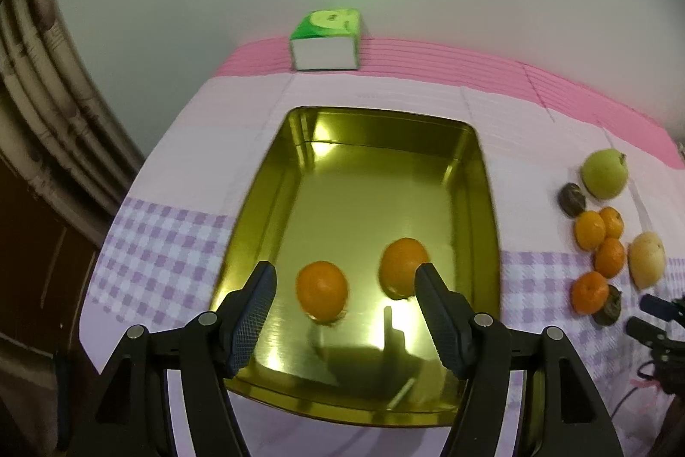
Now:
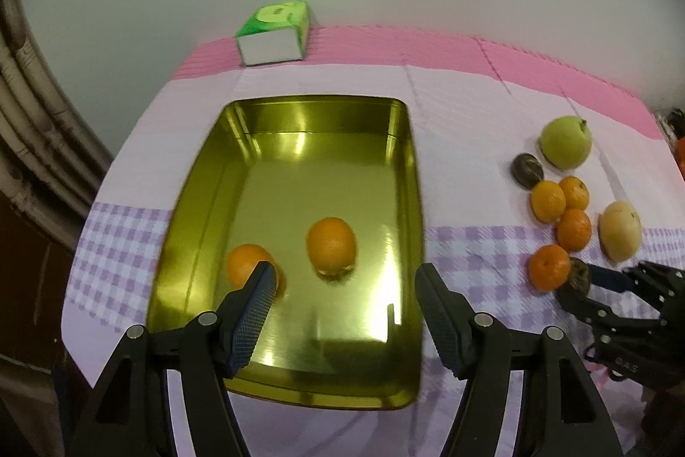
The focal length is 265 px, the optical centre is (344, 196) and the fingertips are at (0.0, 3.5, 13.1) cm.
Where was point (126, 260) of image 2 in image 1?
[165, 265]
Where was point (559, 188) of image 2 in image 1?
[600, 218]
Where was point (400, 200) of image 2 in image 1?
[458, 222]
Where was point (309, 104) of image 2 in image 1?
[374, 118]
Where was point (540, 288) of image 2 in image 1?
[580, 312]
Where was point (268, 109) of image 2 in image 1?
[331, 118]
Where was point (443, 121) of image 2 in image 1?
[497, 146]
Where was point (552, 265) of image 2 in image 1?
[593, 290]
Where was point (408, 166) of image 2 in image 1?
[473, 190]
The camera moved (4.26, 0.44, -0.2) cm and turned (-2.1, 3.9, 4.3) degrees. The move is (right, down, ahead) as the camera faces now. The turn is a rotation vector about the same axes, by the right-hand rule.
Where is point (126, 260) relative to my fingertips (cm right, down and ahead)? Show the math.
Same point in image 1: (165, 265)
Lens distortion: too large to triangulate
Depth by eye ≈ 19.5 cm
Right of the camera ≈ -22.1 cm
Down from the camera ≈ 6.5 cm
Offset = (right, down, depth) - fingertips = (-22.1, 6.5, 19.5) - (0.0, 3.5, 13.1) = (-22.1, 3.0, 6.4) cm
Would the fingertips close on that exact spot? no
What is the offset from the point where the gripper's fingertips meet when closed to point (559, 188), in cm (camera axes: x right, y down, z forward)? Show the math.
Same point in image 1: (600, 218)
Lens distortion: too large to triangulate
Depth by eye ≈ 18.6 cm
Right of the camera ≈ 20.1 cm
Down from the camera ≈ -0.7 cm
Offset = (right, down, depth) - fingertips = (20.1, -0.7, 18.6) - (0.0, 3.5, 13.1) = (20.1, -4.2, 5.5) cm
Would the fingertips close on that exact spot? no
